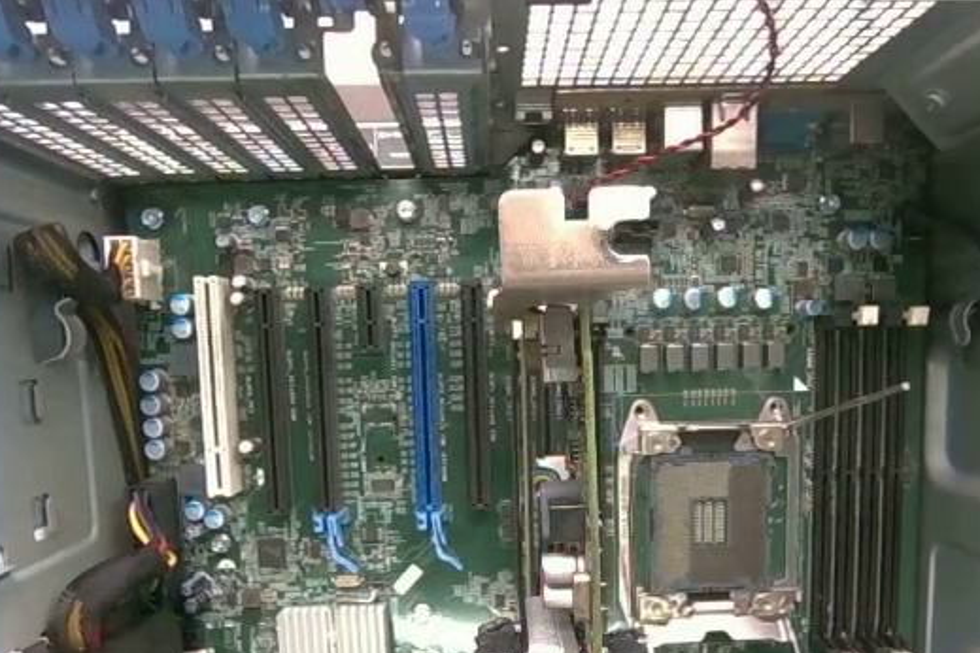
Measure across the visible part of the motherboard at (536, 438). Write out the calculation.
Actual size ≈ 31.7 cm
Endpoints: (146, 452), (918, 426)
Size in pixels = √((918 - 146)² + (452 - 426)²) = 772 px
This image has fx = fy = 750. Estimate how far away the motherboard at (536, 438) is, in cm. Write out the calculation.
Depth = focal length · actual size / size in pixels = 750 · 31.7 / 772 = 30.8 cm
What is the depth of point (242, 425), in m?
0.299
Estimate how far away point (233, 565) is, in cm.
30.5
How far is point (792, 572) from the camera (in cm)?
31.3
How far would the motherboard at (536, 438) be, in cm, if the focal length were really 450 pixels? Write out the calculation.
Depth = focal length · actual size / size in pixels = 450 · 31.7 / 772 = 18.5 cm
